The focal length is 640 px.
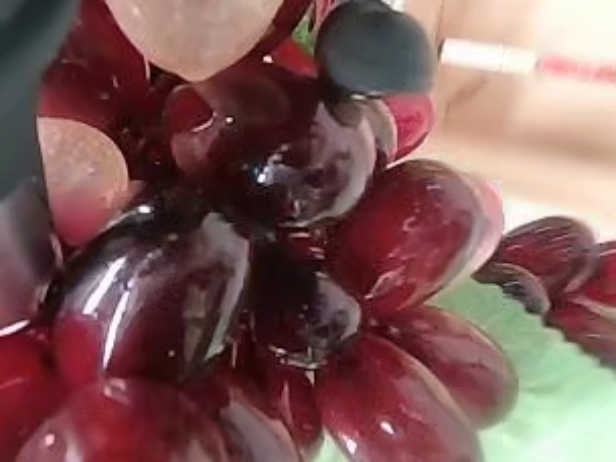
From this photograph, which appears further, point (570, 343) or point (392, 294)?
point (570, 343)

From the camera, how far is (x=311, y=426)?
106 millimetres

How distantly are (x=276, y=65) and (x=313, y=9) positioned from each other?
0.077 feet

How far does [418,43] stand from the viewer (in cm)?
12.0

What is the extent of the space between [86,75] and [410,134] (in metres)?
0.067

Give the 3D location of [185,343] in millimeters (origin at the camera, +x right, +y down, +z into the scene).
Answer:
(-15, 14, 81)

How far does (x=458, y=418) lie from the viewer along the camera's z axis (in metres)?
0.099

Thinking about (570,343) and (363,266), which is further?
(570,343)

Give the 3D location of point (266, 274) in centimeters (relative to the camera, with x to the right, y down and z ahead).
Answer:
(-0.7, 0.7, 10.6)

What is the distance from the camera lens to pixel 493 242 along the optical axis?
116 millimetres

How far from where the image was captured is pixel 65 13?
6.0cm

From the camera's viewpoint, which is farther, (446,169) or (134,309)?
(446,169)

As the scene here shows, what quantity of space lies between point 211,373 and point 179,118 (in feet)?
0.138

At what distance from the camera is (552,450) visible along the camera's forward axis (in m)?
0.143

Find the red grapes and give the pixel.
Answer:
(199, 329)

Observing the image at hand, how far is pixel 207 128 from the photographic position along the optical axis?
0.101m

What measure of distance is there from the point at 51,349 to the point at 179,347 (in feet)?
0.059

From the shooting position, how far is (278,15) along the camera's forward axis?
0.111 m
